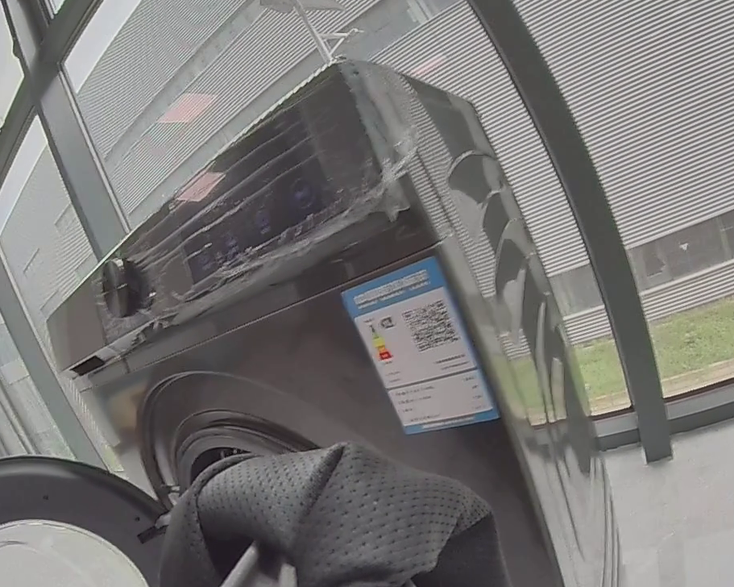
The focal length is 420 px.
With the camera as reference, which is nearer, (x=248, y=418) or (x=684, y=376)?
(x=248, y=418)

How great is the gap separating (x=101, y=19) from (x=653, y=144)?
1814 millimetres

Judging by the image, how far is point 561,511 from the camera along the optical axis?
292mm

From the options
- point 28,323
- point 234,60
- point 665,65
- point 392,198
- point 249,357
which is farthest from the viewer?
point 28,323

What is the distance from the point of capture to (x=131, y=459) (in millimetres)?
520

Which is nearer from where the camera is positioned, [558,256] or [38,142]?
[558,256]

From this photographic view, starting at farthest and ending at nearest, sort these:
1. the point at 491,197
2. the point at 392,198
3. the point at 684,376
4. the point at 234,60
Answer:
the point at 234,60, the point at 684,376, the point at 491,197, the point at 392,198

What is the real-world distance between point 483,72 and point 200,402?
33.32 inches

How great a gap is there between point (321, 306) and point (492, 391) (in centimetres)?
12.1

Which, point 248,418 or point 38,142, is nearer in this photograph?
point 248,418

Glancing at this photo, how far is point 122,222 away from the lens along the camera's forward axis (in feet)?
4.806

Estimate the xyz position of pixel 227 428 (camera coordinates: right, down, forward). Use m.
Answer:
(-0.134, 0.133, 0.385)

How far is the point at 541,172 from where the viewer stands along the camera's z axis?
0.848m

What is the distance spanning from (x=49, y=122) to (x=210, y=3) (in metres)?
0.858

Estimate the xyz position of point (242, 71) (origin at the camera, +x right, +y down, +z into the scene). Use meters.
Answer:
(-0.345, -0.647, 1.091)

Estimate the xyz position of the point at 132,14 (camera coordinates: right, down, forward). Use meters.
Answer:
(-0.800, -0.999, 1.167)

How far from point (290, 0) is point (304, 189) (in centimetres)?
103.2

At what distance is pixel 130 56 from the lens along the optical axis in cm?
123.3

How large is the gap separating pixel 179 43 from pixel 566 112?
1.161 m

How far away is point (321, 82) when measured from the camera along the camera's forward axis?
0.231m

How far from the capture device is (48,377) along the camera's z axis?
7.208 ft

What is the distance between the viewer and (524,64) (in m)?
0.708

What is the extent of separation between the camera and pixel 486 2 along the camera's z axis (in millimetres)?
691
